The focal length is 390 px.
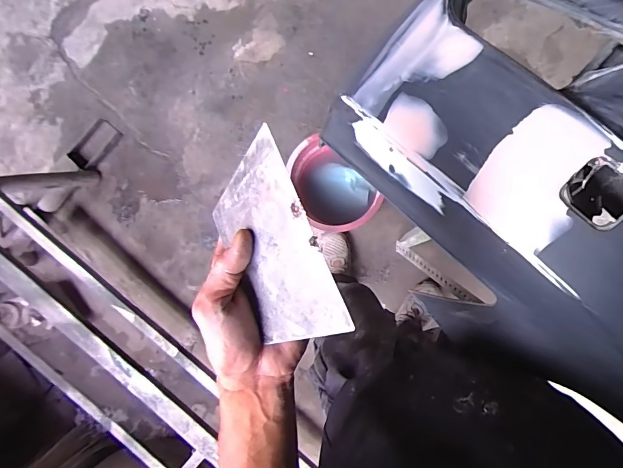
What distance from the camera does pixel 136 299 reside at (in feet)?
5.088

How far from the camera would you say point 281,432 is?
32.6 cm

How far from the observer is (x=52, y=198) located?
4.759 ft

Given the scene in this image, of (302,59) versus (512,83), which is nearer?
(512,83)

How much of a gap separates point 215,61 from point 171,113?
0.764ft

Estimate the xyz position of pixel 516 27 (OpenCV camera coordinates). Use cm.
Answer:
(68.8, -68.9, 124.5)

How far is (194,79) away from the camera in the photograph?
4.577 feet

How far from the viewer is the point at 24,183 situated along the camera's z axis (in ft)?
4.547

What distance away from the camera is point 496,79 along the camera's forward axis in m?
0.364

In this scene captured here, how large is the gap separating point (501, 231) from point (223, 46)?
1.271 meters

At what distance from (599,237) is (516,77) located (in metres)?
0.167

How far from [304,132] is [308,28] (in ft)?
1.075

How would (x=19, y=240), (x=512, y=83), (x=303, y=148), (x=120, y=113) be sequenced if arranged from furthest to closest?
(x=19, y=240) > (x=120, y=113) > (x=303, y=148) > (x=512, y=83)

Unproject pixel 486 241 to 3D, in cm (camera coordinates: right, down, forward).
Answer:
(17.5, 0.8, 37.0)

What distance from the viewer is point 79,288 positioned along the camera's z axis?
1.580 meters

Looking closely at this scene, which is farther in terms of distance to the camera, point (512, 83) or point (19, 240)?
point (19, 240)

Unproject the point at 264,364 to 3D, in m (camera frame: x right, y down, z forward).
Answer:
(-0.033, 0.099, 0.302)

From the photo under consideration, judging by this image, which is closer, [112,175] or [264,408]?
[264,408]

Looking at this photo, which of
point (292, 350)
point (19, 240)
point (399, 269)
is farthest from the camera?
point (19, 240)

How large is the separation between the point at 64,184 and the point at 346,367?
1279 millimetres

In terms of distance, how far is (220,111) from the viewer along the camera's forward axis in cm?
141.7

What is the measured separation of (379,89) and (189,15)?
45.99 inches

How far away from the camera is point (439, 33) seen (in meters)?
0.413
